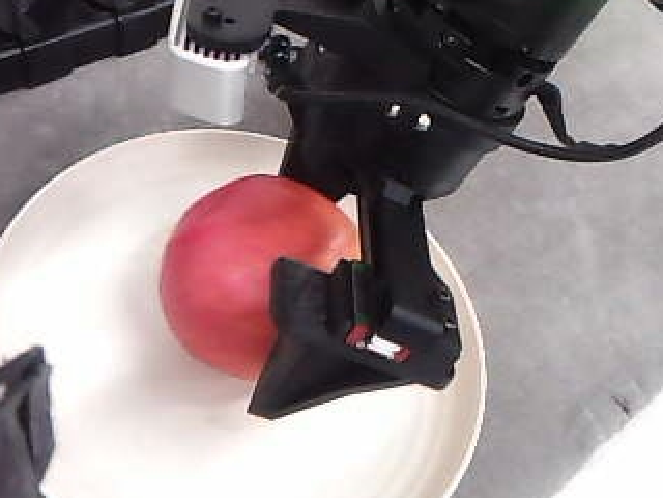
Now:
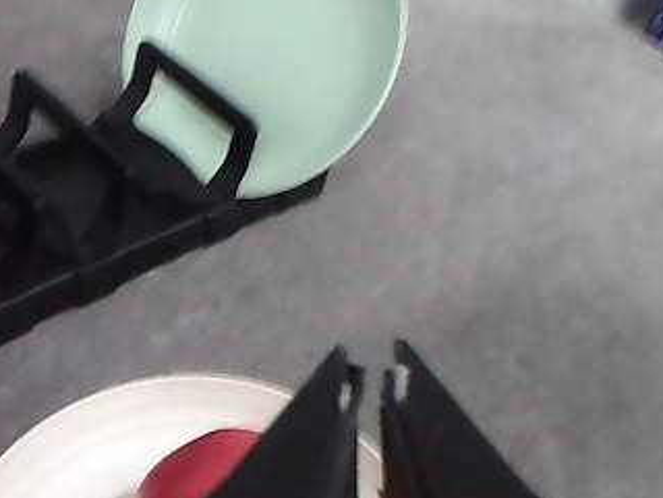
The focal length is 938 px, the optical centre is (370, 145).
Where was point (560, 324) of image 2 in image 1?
[605, 120]
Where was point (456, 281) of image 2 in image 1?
hidden
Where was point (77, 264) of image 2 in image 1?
[117, 11]
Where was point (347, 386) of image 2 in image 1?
on the gripper
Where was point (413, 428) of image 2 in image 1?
on the gripper
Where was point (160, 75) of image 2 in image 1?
out of view
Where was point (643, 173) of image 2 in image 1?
out of view
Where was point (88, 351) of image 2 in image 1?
[127, 100]
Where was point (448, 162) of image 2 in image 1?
out of view
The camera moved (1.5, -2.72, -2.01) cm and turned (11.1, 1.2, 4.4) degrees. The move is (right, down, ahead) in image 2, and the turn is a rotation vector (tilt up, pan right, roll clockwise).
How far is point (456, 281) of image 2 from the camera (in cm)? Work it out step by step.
In image 1: hidden, so can't triangulate
Depth by eye ≈ 60.7 cm
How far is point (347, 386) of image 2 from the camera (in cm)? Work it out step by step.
In image 1: it moves with the camera, so can't triangulate
Depth by eye ≈ 11.2 cm
